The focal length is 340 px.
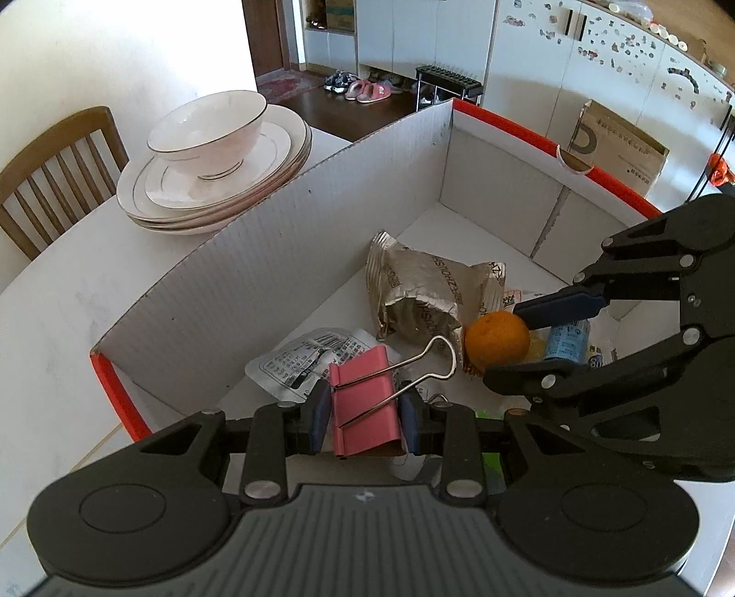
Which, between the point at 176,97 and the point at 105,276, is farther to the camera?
the point at 176,97

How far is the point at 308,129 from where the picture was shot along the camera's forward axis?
30.6 cm

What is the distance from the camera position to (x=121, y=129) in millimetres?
720

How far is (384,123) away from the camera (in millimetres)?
1837

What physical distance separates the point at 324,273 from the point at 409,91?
2.300 metres

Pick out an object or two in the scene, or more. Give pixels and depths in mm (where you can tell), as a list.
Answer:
- orange (496, 341): 170 mm
- white cardboard box (275, 230): 170 mm
- bowl (206, 133): 264 mm
- pink binder clip (365, 411): 145 mm
- wooden chair (46, 168)

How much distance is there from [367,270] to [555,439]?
0.591 feet

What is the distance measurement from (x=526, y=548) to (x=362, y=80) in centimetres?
257.4

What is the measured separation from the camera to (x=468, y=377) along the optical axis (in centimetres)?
21.6

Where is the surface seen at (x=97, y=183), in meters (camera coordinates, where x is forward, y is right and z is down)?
(0.708, -0.757, -0.351)

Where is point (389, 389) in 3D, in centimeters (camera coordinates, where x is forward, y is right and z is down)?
(14.8, 1.1, 3.6)

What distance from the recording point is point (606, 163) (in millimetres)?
1153

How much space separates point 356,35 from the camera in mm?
1830

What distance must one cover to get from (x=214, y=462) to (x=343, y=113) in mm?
2237

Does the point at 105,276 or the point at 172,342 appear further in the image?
the point at 105,276

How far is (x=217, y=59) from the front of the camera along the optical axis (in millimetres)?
796

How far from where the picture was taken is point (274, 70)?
239.1 centimetres

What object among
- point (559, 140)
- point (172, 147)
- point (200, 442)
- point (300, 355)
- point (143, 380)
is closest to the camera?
point (200, 442)
